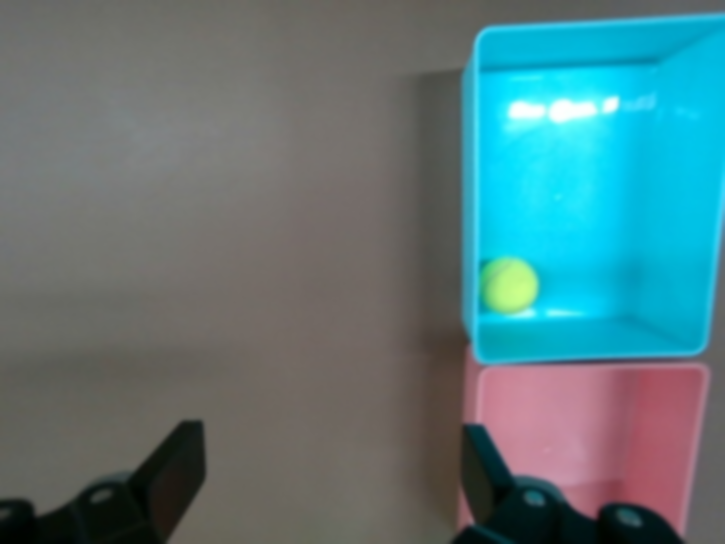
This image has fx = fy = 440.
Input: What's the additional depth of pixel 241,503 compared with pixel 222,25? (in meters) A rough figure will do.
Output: Along the depth axis, pixel 241,503 lies beyond pixel 222,25 by 0.12 metres.
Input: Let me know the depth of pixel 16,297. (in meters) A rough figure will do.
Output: Pixel 16,297 lies at roughly 0.54 metres from the camera.
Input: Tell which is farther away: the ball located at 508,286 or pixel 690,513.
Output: Between pixel 690,513 and the ball located at 508,286, the one that lies farther from the camera is pixel 690,513.
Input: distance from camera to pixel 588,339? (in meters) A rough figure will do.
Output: Seen from the camera, pixel 588,339 lies at a depth of 0.49 metres.
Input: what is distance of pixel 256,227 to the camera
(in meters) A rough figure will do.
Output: Pixel 256,227 sits 0.52 metres from the camera.
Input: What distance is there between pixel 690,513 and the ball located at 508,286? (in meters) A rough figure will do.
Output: Measured point to point, pixel 690,513 and the ball located at 508,286 are 0.45 metres apart.
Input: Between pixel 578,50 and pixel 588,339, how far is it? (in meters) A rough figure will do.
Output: Straight-line distance, pixel 588,339 to pixel 578,50: 0.31 metres.
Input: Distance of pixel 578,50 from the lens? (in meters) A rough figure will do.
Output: Pixel 578,50 sits 0.44 metres from the camera.
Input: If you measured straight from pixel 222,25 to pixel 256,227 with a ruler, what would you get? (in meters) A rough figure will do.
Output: The real-world distance between pixel 222,25 and pixel 256,227 is approximately 0.22 metres.
